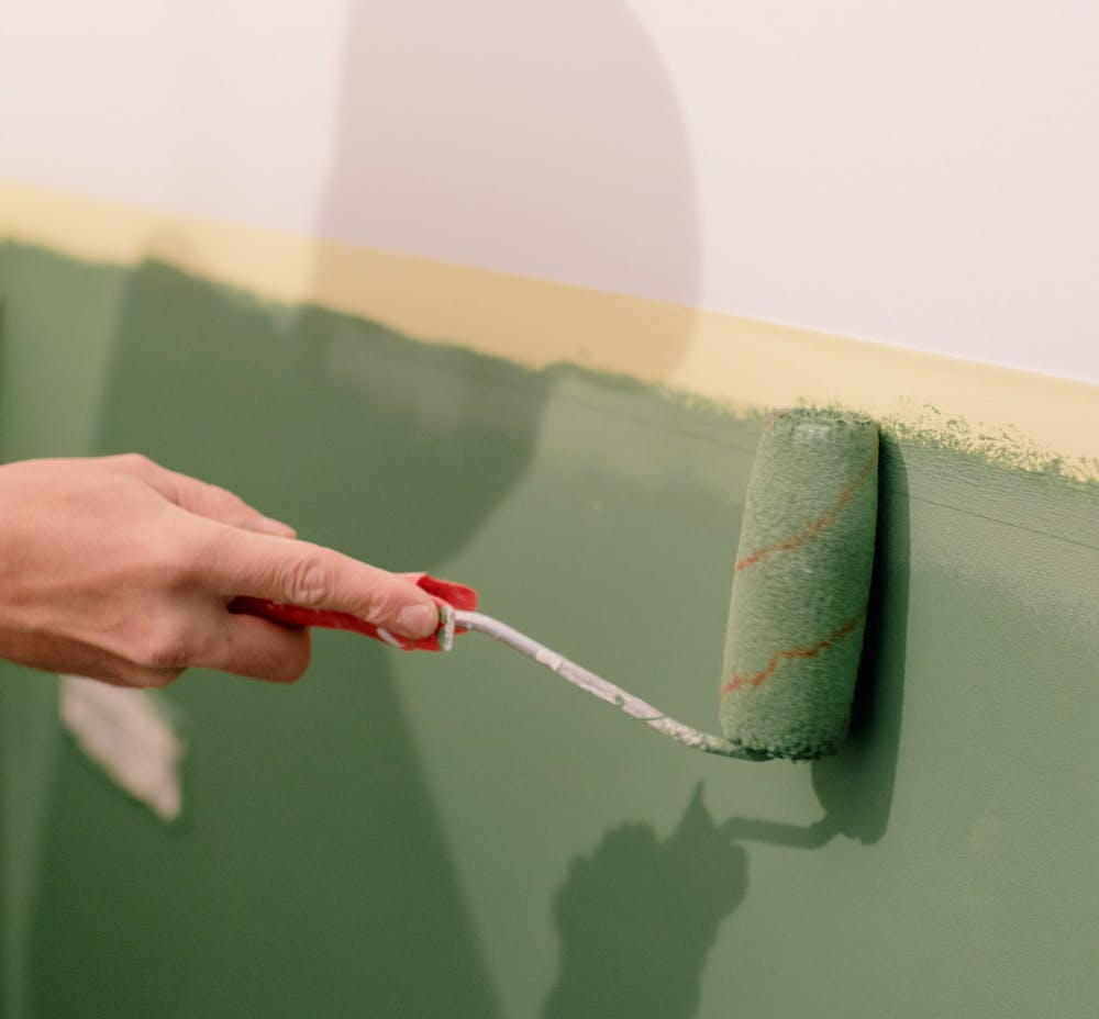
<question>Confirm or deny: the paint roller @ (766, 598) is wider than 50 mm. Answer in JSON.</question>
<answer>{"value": true}</answer>
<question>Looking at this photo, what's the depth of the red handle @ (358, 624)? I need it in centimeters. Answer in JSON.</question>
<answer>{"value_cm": 58.6}</answer>
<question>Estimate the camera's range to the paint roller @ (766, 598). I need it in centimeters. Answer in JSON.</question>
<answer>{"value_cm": 54.5}</answer>
